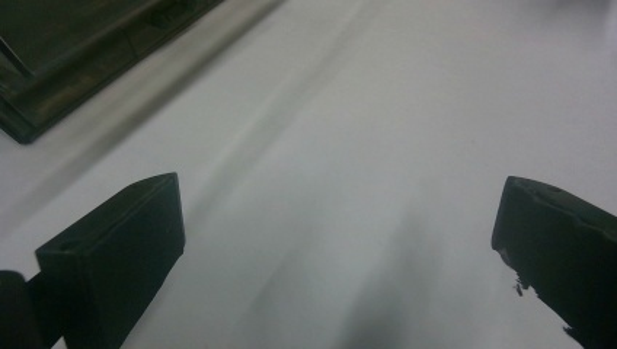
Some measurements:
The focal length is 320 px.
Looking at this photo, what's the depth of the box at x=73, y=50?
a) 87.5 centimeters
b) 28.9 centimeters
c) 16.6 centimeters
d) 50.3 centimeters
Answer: c) 16.6 centimeters
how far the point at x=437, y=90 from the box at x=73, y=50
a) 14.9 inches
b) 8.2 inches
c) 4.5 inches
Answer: b) 8.2 inches
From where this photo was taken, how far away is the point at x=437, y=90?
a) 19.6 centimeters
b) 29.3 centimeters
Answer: a) 19.6 centimeters
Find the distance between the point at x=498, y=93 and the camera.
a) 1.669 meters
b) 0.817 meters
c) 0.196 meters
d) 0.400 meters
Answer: c) 0.196 meters
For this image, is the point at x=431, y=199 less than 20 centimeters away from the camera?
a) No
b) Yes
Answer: b) Yes
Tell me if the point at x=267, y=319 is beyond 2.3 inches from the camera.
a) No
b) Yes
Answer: b) Yes
